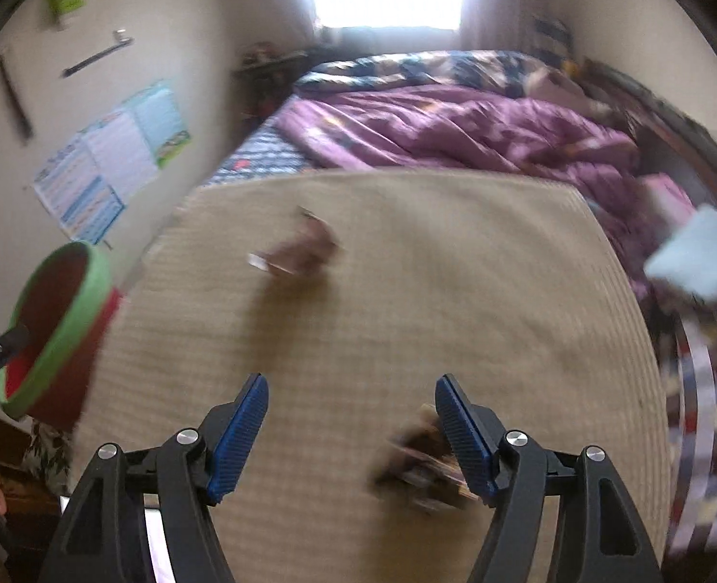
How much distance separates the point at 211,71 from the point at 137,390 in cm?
257.5

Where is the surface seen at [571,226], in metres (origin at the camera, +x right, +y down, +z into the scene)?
(0.233, -0.074, 0.258)

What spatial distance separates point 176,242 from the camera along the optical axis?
11.48 inches

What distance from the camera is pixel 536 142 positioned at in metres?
0.790

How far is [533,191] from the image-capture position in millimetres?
294

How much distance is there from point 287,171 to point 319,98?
697mm

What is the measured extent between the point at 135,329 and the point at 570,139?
50.99 inches

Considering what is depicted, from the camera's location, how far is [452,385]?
0.331 feet

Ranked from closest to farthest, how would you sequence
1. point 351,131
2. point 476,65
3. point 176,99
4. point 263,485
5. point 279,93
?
point 263,485 < point 351,131 < point 476,65 < point 176,99 < point 279,93

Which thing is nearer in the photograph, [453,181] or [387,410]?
[387,410]

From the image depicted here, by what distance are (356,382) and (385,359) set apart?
2.5 cm

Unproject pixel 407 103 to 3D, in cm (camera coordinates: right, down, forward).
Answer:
(23.6, -90.2, 119.8)

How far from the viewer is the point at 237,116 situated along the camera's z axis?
7.154ft

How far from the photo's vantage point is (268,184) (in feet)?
1.106

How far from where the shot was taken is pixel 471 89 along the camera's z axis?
1.185m

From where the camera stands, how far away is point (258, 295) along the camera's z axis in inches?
9.27

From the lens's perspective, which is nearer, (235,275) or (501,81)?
(235,275)

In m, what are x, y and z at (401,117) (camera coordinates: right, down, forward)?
(0.183, -0.724, 1.072)

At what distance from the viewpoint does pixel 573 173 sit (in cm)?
73.4

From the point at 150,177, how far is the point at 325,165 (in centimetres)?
128.2

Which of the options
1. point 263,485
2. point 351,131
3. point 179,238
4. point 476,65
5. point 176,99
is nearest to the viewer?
point 263,485

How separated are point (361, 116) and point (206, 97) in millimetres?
1528

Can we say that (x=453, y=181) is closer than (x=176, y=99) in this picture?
Yes
